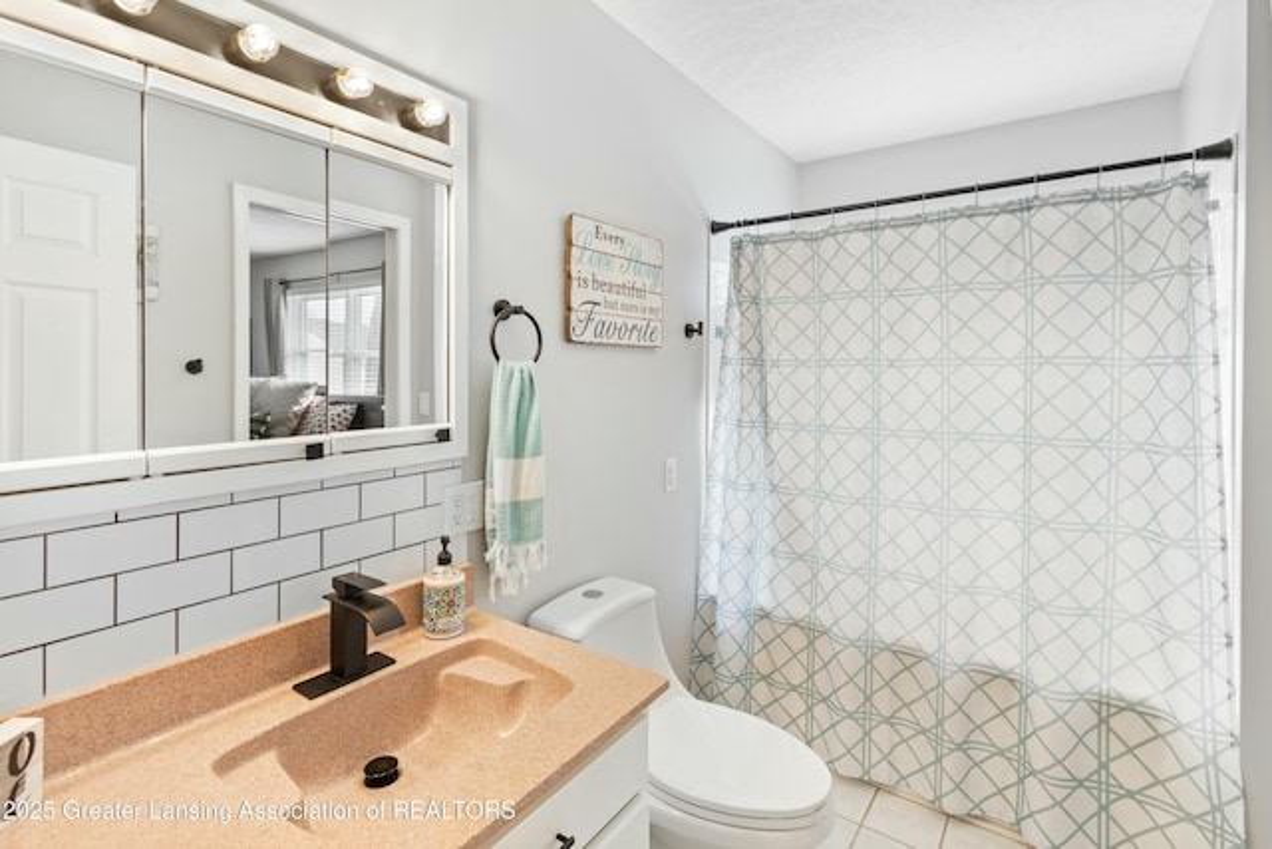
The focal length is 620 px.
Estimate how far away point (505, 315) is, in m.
1.467
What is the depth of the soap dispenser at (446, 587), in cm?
126.5
